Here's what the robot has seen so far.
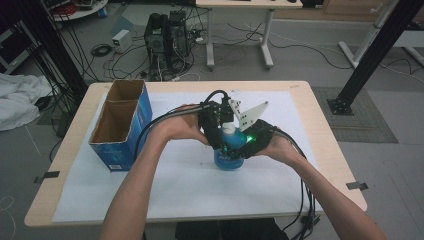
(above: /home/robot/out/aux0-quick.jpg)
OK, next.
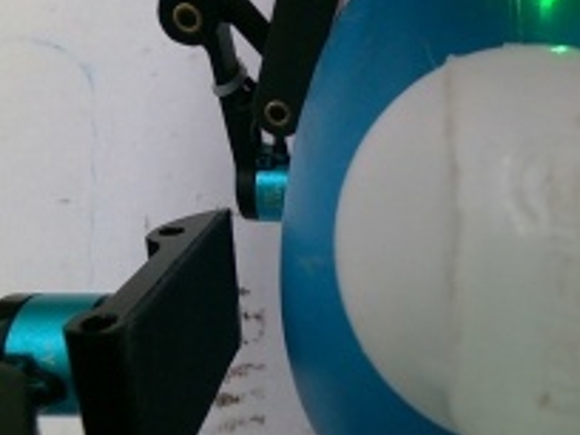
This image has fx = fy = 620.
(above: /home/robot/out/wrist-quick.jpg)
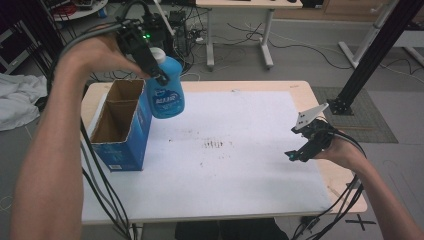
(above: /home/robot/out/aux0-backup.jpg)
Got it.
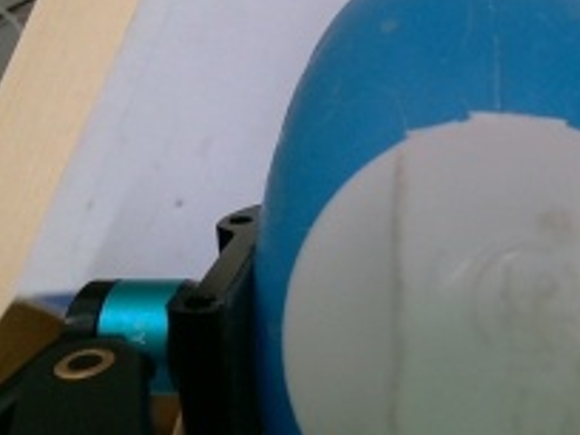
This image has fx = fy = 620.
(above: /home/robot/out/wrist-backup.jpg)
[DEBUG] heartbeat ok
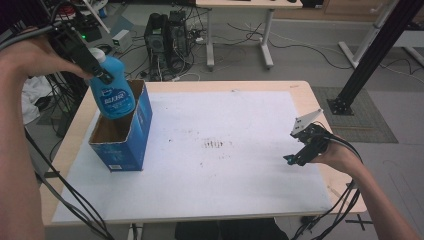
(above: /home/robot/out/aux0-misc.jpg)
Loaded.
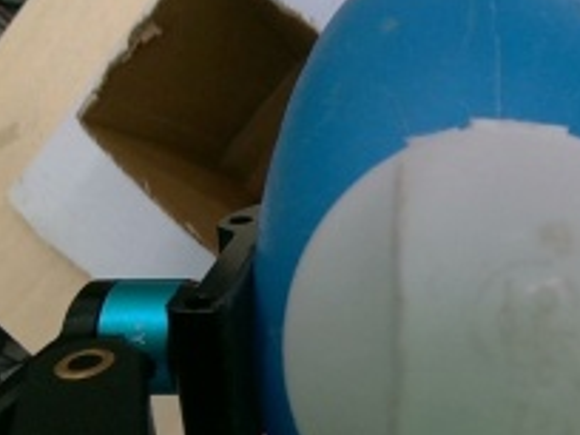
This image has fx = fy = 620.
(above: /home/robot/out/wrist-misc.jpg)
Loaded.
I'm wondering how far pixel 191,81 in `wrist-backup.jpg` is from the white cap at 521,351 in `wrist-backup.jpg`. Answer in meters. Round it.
0.44

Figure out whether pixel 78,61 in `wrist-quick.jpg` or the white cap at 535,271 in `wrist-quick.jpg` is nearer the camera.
white cap at 535,271 in `wrist-quick.jpg`

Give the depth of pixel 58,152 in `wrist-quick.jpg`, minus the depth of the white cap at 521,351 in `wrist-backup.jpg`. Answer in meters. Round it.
0.25

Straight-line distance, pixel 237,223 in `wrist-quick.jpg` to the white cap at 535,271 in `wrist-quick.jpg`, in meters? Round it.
0.23

